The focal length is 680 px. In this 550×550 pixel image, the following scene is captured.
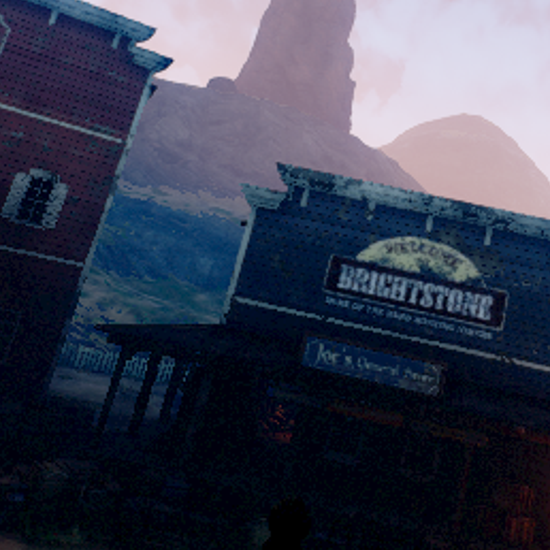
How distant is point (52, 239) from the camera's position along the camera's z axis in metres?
22.7

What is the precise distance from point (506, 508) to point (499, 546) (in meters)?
0.93

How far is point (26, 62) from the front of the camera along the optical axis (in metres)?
22.1

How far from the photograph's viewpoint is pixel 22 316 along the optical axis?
22630mm

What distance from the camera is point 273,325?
64.2 feet

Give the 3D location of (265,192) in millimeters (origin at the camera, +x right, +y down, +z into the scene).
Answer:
(-198, -2387, 19597)

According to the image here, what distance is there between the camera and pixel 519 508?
660 inches

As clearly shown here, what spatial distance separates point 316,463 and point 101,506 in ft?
17.6

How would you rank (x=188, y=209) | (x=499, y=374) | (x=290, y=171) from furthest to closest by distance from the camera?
(x=188, y=209), (x=290, y=171), (x=499, y=374)

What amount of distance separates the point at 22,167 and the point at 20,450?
8670mm

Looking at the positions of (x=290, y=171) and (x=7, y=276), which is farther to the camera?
(x=7, y=276)

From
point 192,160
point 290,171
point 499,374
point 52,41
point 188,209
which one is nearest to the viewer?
point 499,374

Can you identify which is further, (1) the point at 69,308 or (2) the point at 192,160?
(2) the point at 192,160

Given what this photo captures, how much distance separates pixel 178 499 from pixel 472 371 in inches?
301

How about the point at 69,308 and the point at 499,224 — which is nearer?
the point at 499,224

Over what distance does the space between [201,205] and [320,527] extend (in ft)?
179

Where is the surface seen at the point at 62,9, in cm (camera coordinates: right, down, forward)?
(-663, -852, 2219)

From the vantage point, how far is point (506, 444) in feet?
59.2

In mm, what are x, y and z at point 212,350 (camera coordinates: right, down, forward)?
(-1342, 1650, 17655)

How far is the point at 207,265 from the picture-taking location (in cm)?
6017

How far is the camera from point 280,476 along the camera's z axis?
62.6ft

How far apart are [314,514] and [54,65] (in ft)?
50.2

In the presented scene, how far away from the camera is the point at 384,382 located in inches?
665
